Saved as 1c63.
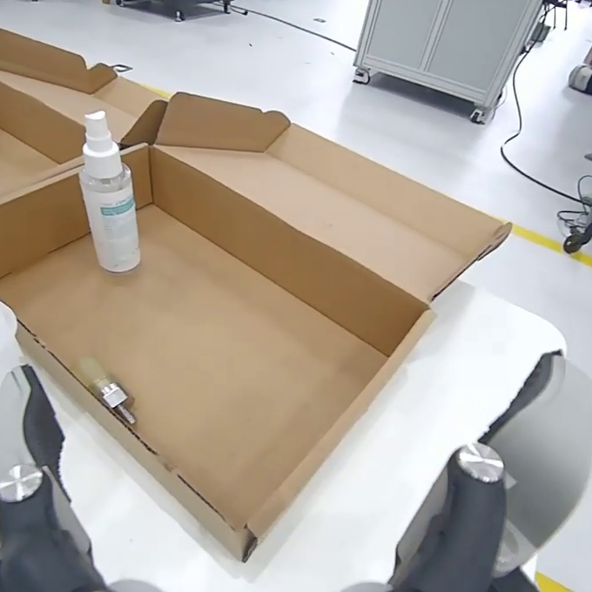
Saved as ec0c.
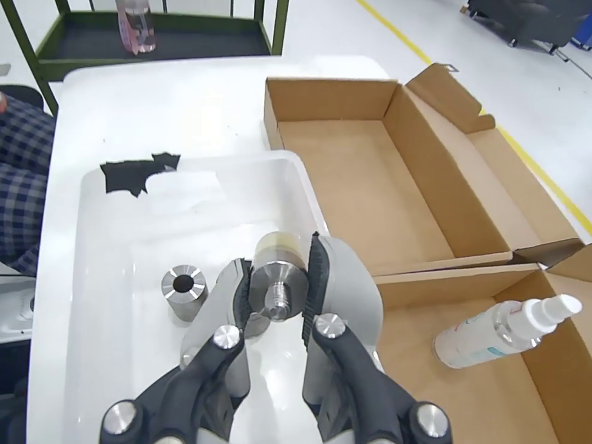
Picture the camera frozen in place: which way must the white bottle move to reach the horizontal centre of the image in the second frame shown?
left
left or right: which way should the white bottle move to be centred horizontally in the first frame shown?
right
